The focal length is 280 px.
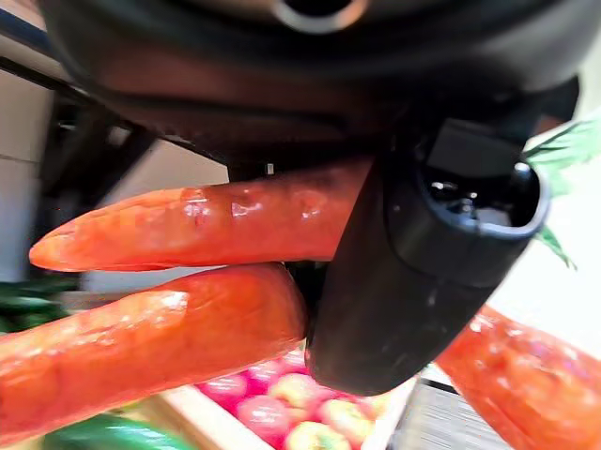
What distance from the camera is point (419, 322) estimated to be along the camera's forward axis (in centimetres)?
6.5

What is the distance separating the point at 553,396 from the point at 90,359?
5.04 inches

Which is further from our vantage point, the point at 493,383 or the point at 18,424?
the point at 493,383

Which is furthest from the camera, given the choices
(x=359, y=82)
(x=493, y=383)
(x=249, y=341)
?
(x=493, y=383)

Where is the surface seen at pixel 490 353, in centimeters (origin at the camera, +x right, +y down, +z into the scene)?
(5.7, 3.9, 9.4)

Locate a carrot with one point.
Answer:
(208,225)

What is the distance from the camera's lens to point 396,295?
0.205 ft

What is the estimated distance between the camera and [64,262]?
80 mm

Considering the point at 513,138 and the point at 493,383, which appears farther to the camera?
the point at 493,383

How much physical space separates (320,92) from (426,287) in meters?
0.044

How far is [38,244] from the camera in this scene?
3.22 inches

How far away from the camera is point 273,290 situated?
0.074m

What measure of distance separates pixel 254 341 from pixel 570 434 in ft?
0.322

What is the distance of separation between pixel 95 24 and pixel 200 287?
0.176 ft

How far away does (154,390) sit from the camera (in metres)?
0.071

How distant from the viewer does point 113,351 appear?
67 millimetres

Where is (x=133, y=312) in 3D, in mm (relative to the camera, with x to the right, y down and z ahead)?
(-45, 19, 70)

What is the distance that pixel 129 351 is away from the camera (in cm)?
6.7
